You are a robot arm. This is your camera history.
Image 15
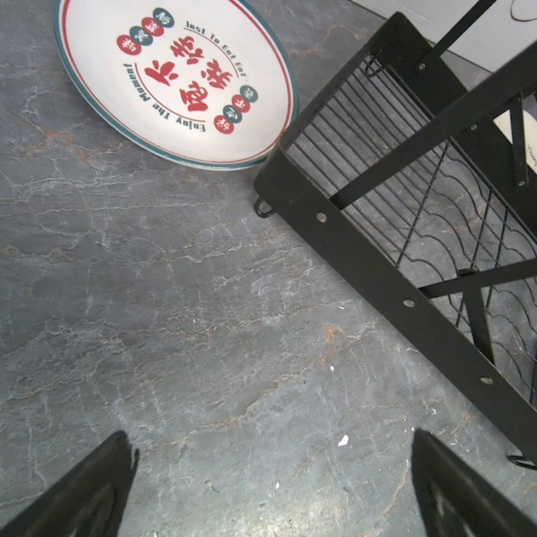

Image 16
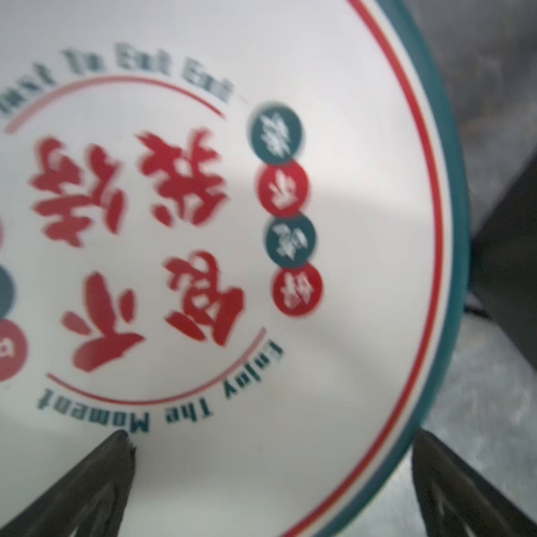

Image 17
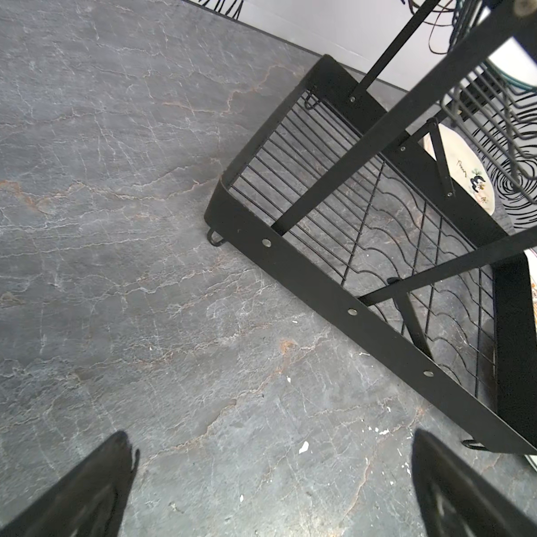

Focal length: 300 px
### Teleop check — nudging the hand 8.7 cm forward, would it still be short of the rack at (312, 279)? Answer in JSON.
{"estimate": true}

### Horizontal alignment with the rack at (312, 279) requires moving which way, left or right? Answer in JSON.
{"estimate": "right"}

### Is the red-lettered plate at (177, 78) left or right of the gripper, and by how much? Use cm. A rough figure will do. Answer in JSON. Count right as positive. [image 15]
{"right_cm": -8}

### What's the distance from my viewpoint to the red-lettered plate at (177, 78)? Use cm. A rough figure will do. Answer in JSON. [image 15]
{"estimate_cm": 26}

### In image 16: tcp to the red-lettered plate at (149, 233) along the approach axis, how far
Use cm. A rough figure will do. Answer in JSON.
{"estimate_cm": 4}

